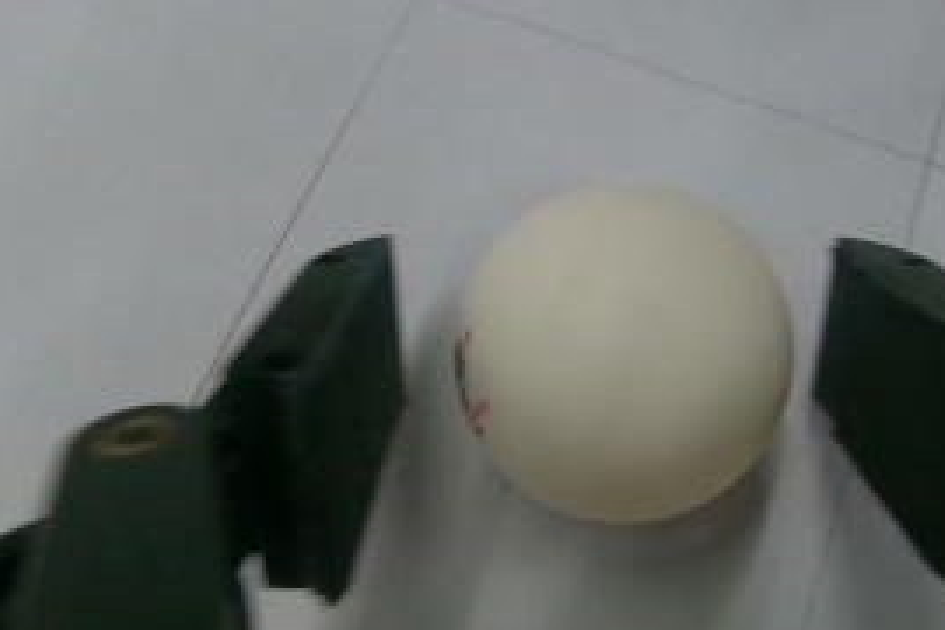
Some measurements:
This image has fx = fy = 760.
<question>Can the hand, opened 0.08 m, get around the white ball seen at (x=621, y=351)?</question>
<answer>Yes.</answer>
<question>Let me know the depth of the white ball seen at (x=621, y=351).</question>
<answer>Maybe 0.076 m.</answer>
